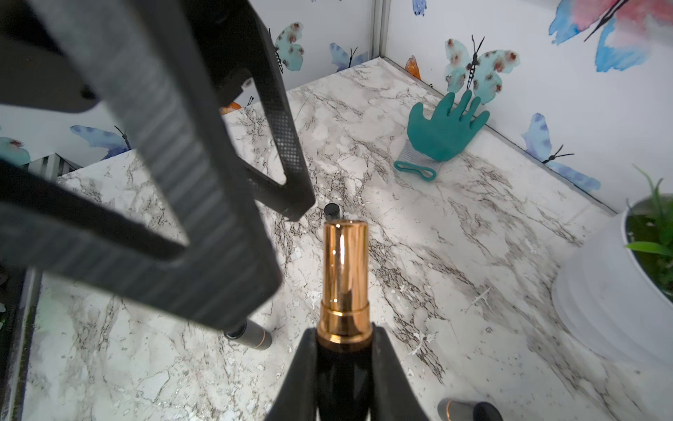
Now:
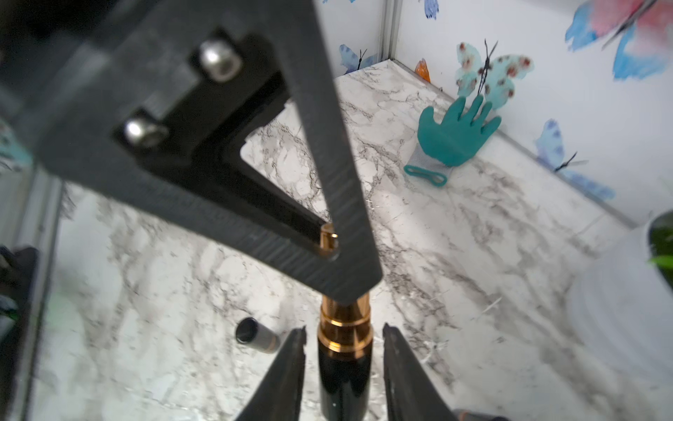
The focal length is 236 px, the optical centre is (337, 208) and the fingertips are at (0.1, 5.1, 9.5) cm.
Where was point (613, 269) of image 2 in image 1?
[594, 256]
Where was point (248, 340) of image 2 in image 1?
[237, 336]
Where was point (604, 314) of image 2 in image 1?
[587, 301]
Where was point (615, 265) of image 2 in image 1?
[597, 252]
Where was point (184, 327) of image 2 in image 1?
[175, 327]
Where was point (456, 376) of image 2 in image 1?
[444, 367]
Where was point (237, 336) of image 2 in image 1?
[227, 333]
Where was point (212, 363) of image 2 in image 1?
[203, 361]
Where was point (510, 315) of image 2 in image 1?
[498, 305]
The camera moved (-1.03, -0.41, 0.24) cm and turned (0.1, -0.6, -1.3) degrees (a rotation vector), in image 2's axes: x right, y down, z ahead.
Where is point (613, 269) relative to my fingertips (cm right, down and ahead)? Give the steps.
Same point in image 1: (594, 256)
Lens distortion: small
Without the rotation = (594, 256) rotated by (-0.1, 0.6, 1.3) degrees = (598, 263)
Parallax in x = 598 − 613 = -15 px
Pixels from centre = 598 − 337 = 261 px
Depth = (focal length × move right − pixels from centre × move ahead) ÷ parallax = (236 × (-1.03) − 261 × 0.24) ÷ (-15) = (-243.08 − 62.64) ÷ (-15) = -305.72 ÷ (-15) = 20.4 cm
Right of the camera ≈ 23.9 cm
Down from the camera ≈ 4.9 cm
Offset = (right, down, depth) − fingertips = (23.9, 4.9, 20.4) − (0.1, 5.1, 9.5) = (23.8, -0.2, 10.9) cm
If I closed now, would that point be between the fingertips? no
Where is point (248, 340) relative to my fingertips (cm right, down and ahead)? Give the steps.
Same point in image 1: (237, 336)
Lens distortion: small
Without the rotation = (237, 336) rotated by (-0.1, 0.6, 1.3) degrees = (237, 334)
Parallax in x = 237 − 248 = -11 px
Pixels from centre = 237 − 337 = -100 px
Depth = (focal length × move right − pixels from centre × move ahead) ÷ parallax = (236 × (-1.03) − (-100) × 0.24) ÷ (-11) = (-243.08 − (-24)) ÷ (-11) = -219.08 ÷ (-11) = 19.9 cm
Right of the camera ≈ -7.6 cm
Down from the camera ≈ 10.4 cm
Offset = (right, down, depth) − fingertips = (-7.6, 10.4, 19.9) − (0.1, 5.1, 9.5) = (-7.7, 5.3, 10.4) cm
If I closed now, would that point be between the fingertips? no
